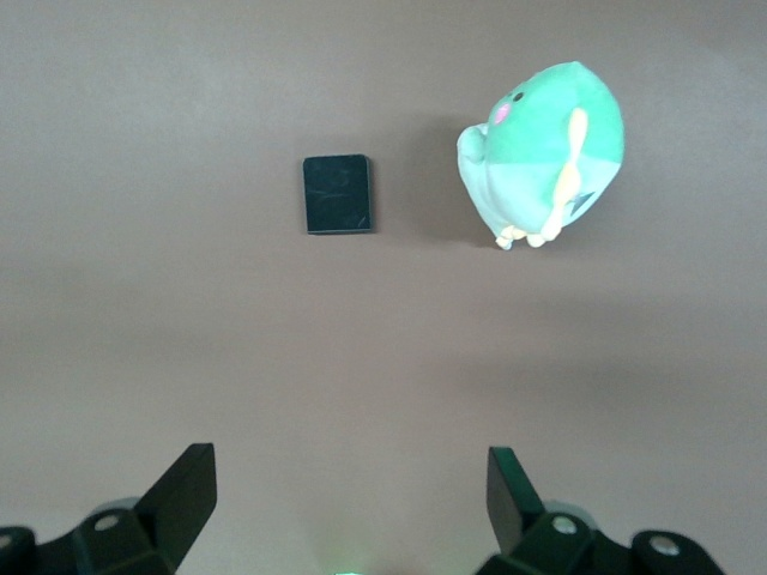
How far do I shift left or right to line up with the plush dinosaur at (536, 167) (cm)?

right: 12 cm

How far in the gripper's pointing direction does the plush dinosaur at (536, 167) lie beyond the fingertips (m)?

0.19 m

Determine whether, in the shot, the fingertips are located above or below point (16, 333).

below

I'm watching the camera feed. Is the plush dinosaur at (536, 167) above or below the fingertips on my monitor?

above

